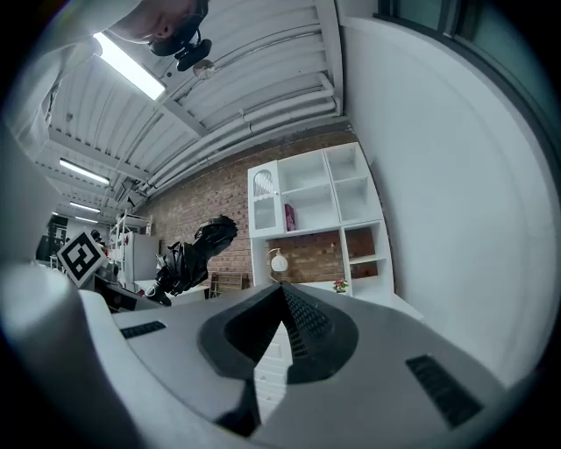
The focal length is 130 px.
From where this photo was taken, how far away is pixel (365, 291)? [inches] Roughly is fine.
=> It's roughly 31 inches from the lens.
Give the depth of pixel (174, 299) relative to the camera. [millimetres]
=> Estimated at 1013 millimetres.
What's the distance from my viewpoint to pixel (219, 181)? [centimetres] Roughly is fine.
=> It's 176 centimetres away.
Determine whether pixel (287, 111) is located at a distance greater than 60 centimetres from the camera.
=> yes
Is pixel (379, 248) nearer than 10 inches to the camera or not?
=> no
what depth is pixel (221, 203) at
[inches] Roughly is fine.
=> Depth: 65 inches.
